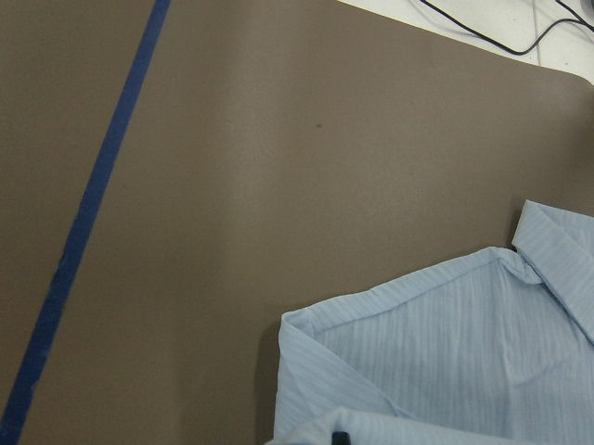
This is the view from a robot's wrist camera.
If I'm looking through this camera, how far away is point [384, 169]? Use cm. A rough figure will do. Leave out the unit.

29

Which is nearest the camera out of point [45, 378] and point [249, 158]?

point [45, 378]

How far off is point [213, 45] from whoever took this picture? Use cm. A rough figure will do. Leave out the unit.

29

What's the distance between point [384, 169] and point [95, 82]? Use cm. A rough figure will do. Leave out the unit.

19

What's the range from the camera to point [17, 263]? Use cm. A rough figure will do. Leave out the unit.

22

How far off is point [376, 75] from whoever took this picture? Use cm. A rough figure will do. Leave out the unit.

32

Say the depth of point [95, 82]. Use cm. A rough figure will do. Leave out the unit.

26

